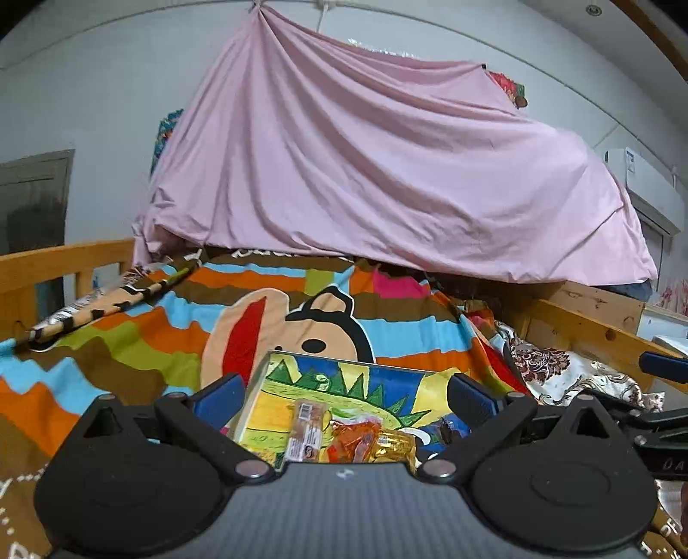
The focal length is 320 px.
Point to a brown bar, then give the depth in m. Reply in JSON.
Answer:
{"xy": [306, 430], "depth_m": 0.373}

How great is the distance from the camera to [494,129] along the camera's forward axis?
2.376 feet

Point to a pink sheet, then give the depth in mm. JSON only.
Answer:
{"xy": [366, 171], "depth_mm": 813}

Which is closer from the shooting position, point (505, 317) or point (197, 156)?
point (197, 156)

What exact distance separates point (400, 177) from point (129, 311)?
27.74 inches

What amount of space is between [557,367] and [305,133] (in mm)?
895

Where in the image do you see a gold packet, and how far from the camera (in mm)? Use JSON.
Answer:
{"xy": [396, 445], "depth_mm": 391}

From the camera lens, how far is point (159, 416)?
7.9 cm

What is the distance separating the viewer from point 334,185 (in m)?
0.829

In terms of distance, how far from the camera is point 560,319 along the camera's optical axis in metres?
0.680

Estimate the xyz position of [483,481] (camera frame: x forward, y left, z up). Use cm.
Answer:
(5.0, -2.7, -3.5)

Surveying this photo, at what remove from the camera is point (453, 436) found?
1.357ft

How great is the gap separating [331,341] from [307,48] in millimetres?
954

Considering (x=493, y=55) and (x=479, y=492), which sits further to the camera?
(x=493, y=55)

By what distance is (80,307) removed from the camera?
42.5cm

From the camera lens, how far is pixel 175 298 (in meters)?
0.582

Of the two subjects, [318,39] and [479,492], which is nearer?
[479,492]

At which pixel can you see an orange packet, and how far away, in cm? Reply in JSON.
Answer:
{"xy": [354, 443], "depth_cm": 36.6}

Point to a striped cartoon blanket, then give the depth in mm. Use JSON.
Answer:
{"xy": [150, 326], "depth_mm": 461}

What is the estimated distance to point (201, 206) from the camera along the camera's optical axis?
2.680 feet

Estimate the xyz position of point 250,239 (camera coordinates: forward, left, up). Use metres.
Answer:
(0.818, 0.254, 0.158)

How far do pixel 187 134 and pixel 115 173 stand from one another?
0.486 meters
